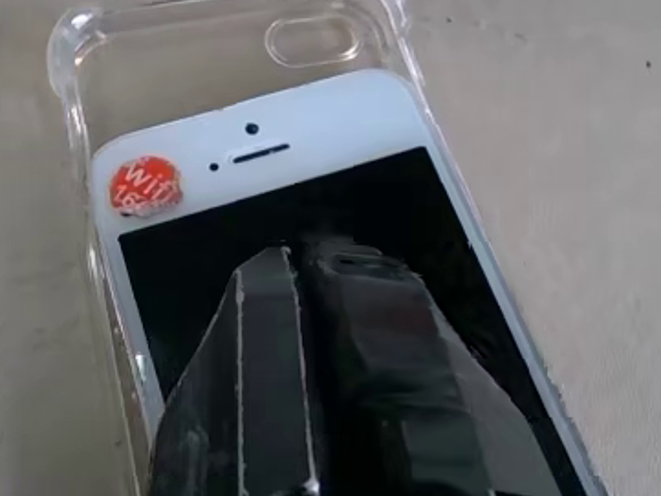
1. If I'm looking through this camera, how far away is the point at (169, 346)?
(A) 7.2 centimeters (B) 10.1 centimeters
B
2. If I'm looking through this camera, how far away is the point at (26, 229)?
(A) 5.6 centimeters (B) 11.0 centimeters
B
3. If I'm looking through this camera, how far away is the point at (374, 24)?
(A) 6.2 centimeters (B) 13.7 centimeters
B
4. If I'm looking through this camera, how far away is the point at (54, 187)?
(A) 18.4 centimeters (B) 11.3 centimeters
B
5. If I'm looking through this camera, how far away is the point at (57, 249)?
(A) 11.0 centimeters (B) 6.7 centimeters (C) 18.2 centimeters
A
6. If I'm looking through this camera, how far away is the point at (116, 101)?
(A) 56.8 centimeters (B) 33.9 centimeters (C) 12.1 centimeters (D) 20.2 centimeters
C
